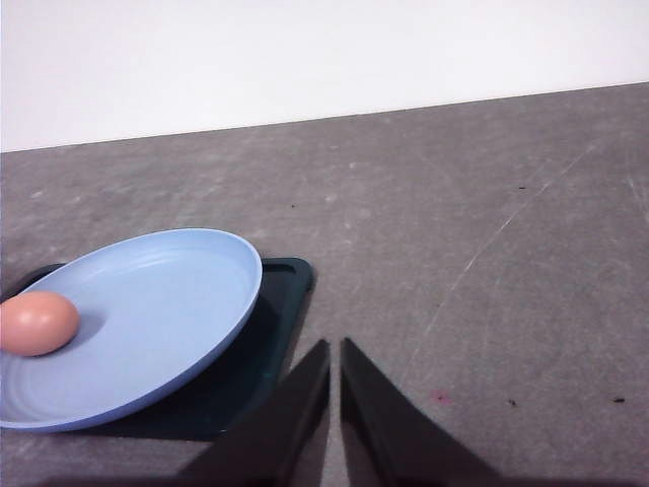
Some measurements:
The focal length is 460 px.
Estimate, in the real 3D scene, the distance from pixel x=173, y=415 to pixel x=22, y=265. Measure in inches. 11.5 inches
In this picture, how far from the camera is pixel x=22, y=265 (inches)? I'd say 17.7 inches.
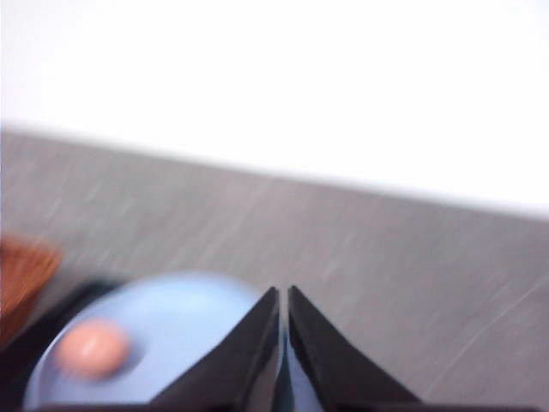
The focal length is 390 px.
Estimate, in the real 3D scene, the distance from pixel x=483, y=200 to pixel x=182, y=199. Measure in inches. 20.3 inches
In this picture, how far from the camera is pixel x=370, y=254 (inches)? I'd say 21.2 inches.
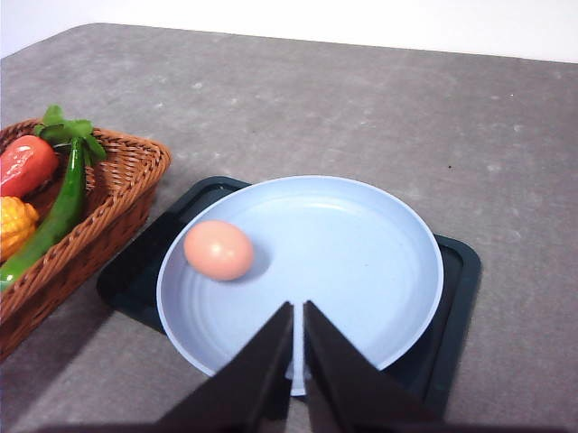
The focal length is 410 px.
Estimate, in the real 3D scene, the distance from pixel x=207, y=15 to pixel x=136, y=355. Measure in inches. 25.2 inches
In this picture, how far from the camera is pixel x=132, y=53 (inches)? I'd say 27.6 inches.
